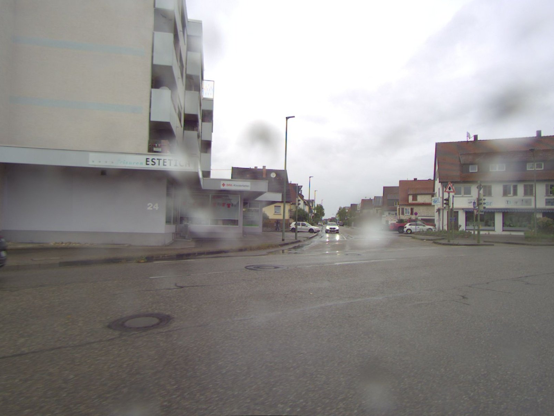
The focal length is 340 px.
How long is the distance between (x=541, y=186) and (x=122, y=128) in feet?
156

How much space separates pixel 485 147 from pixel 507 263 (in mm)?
43202

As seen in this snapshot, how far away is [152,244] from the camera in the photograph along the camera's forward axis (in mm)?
15620

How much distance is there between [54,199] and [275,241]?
1131cm

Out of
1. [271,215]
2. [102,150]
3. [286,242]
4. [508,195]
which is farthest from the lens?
[271,215]

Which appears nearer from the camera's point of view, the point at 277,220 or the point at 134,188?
the point at 134,188

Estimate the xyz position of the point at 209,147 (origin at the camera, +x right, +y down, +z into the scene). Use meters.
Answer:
(-6.91, -5.84, 34.39)

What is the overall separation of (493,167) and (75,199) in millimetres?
47619

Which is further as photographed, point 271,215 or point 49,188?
point 271,215

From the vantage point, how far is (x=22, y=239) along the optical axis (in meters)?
7.14

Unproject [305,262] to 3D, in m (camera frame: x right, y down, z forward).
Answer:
(0.85, 1.62, 10.50)

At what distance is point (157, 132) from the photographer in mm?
19542

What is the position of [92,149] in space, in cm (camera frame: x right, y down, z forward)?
(-806, -242, 1462)

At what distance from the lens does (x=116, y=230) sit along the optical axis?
16.1m

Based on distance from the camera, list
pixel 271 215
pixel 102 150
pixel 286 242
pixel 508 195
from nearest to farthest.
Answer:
pixel 102 150, pixel 286 242, pixel 508 195, pixel 271 215

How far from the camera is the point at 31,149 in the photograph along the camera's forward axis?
14.2 m

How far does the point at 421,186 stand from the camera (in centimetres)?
6991

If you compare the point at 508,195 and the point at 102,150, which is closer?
the point at 102,150

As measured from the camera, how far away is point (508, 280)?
8.35 m

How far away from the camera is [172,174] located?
19403mm

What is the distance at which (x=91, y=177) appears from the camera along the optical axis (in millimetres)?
15974

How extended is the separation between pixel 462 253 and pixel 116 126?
16.5 meters

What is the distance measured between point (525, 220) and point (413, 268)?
34.9 meters
